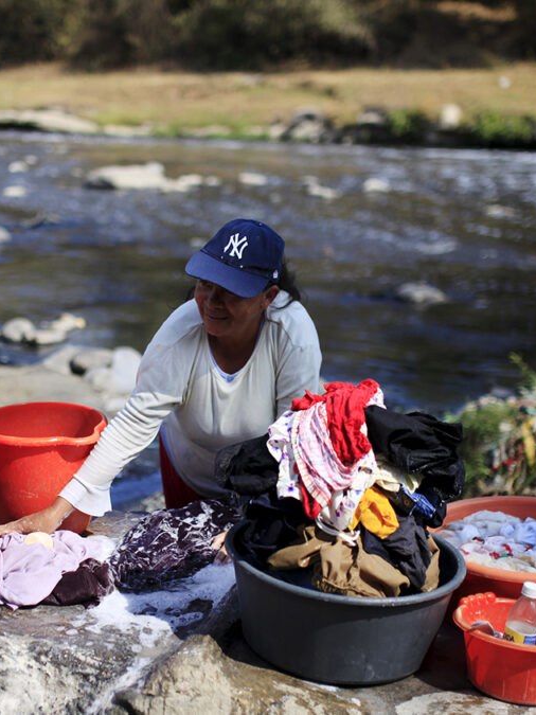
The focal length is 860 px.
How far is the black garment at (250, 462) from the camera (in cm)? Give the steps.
Edge pixels: (217, 480), (277, 461)
True span ≈ 15.1 cm
Span in the image = √((277 - 217)² + (480 - 461)²) = 63 px
Depth = focal length × true span / span in the image = 860 × 15.1 / 63 = 206.1 cm
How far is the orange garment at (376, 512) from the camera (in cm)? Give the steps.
Edge pixels: (357, 506), (399, 526)
True span ≈ 10.3 cm
Span in the image = √((399 - 357)² + (526 - 506)²) = 47 px
Depth = focal length × true span / span in the image = 860 × 10.3 / 47 = 188.5 cm
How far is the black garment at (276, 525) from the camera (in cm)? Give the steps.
Edge pixels: (234, 552), (299, 501)
True span ≈ 19.6 cm
Span in the image = √((299 - 234)² + (552 - 501)²) = 83 px
Depth = focal length × true span / span in the image = 860 × 19.6 / 83 = 203.1 cm
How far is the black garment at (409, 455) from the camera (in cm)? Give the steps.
Edge pixels: (422, 412), (423, 526)
True span ≈ 25.3 cm
Span in the image = √((423 - 422)² + (526 - 412)²) = 114 px
Depth = focal length × true span / span in the image = 860 × 25.3 / 114 = 190.9 cm
